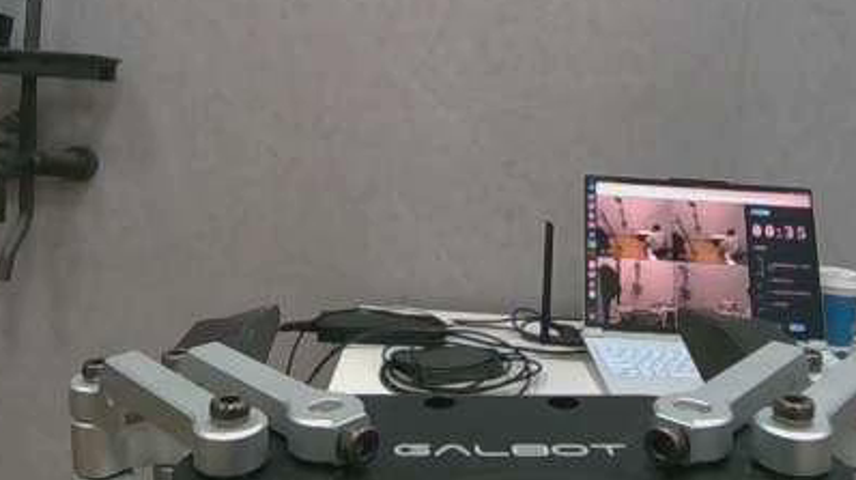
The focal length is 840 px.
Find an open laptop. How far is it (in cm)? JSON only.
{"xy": [702, 263], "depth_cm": 121.1}
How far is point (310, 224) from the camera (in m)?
1.42
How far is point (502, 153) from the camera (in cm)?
141.5
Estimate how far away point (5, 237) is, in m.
1.42
